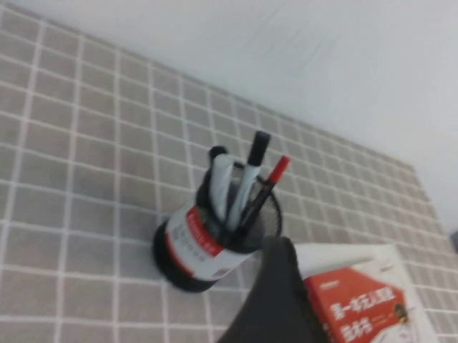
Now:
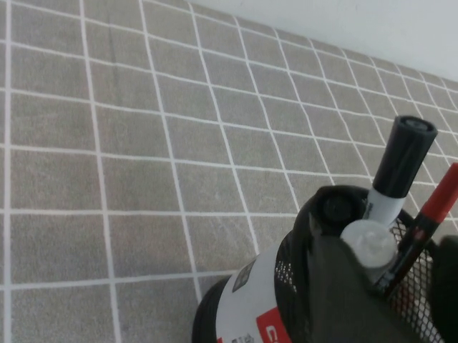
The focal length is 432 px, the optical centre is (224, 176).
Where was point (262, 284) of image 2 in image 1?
[189, 200]
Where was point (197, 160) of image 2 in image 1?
[169, 158]
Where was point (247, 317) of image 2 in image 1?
[180, 214]
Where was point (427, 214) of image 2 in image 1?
[270, 180]
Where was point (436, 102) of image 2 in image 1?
[341, 156]
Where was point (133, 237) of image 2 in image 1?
[129, 187]
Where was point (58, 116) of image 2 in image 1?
[96, 121]
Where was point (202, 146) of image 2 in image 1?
[173, 152]
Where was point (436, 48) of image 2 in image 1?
[345, 120]
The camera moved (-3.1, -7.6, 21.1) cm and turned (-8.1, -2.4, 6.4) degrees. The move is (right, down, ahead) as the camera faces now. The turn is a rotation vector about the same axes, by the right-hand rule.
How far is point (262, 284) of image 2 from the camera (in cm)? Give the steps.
Match in image 1: (189, 200)
Lens distortion: small
Corrected for the turn = (189, 200) rotated by (8.1, 2.4, -6.4) degrees = (207, 142)
Disparity in y = 142 - 284 = -142 px
Pixels from centre = 142 - 176 = -34 px
Depth = (focal length * move down - pixels from centre * move ahead) / disparity = (432 * (-7.6) - (-34) * 21.1) / (-142) = (-3283.2 - (-717.4)) / (-142) = -2565.8 / (-142) = 18.1 cm
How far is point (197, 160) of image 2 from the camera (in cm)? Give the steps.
Match in image 1: (169, 158)
Lens distortion: small
Corrected for the turn = (169, 158) rotated by (8.1, 2.4, -6.4) degrees = (181, 102)
Disparity in y = 102 - 160 = -58 px
Pixels from centre = 102 - 176 = -74 px
Depth = (focal length * move down - pixels from centre * move ahead) / disparity = (432 * (-7.6) - (-74) * 21.1) / (-58) = (-3283.2 - (-1561.4)) / (-58) = -1721.8 / (-58) = 29.7 cm
